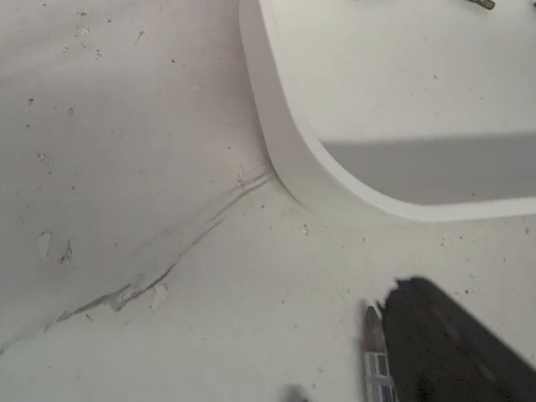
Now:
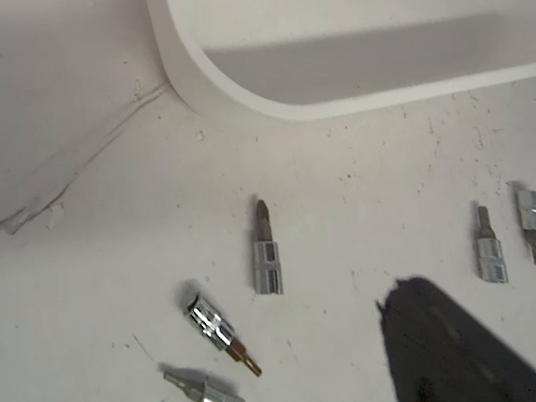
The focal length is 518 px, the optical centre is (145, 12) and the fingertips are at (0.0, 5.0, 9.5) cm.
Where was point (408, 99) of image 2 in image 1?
[531, 210]
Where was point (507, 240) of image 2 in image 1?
out of view
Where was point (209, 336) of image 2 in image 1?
out of view
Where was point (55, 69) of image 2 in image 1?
[162, 148]
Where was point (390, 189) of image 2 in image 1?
[515, 312]
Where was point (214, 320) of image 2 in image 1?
out of view
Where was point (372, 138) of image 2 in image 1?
[491, 252]
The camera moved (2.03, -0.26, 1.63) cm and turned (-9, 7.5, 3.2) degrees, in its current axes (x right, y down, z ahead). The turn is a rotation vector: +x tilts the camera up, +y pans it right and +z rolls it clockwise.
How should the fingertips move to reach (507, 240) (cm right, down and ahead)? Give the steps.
In image 1: out of view, so can't triangulate
Estimated depth ≈ 26.6 cm
Right of the camera ≈ 18.7 cm
Down from the camera ≈ 11.0 cm
Offset = (right, down, depth) − fingertips = (18.7, 11.0, 26.6) − (0.0, 5.0, 9.5) = (18.7, 6.0, 17.1) cm
Would closing now pinch that exact spot? no
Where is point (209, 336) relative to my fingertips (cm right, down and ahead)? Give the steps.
In image 1: out of view, so can't triangulate
Estimated depth ≈ 21.4 cm
Right of the camera ≈ 2.7 cm
Down from the camera ≈ 12.6 cm
Offset = (right, down, depth) − fingertips = (2.7, 12.6, 21.4) − (0.0, 5.0, 9.5) = (2.7, 7.6, 11.9) cm
Would closing now pinch that exact spot? no
